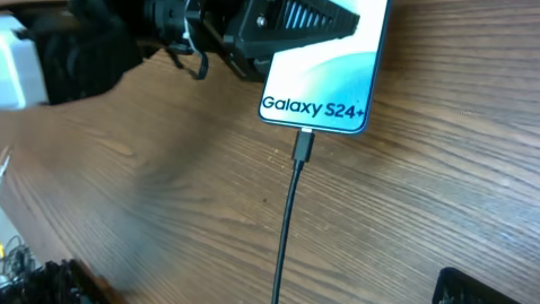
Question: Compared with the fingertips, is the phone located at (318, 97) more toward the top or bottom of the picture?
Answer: top

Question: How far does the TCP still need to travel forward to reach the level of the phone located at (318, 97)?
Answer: approx. 6.5 in

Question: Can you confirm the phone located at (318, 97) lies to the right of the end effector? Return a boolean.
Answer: true

